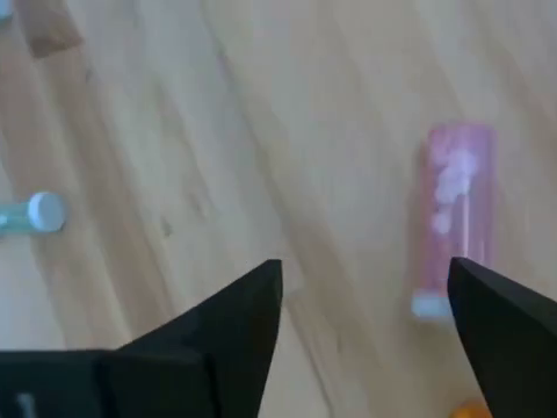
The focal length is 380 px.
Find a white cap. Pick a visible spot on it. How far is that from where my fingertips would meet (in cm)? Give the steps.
Where the fingertips would meet: pixel (368, 275), depth ≈ 10.9 cm
White cap: pixel (46, 214), depth ≈ 25.6 cm
Ahead = object depth - fingertip depth = 25.6 - 10.9 = 14.7 cm
Right of the fingertips ≈ -20.6 cm
Down from the fingertips ≈ -1.7 cm
Distance = sqrt(ahead^2 + right^2 + down^2) = sqrt(14.7^2 + (-20.6)^2 + (-1.7)^2) = 25.4 cm
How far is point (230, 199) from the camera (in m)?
0.28
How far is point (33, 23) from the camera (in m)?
0.28
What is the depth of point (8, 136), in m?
0.28
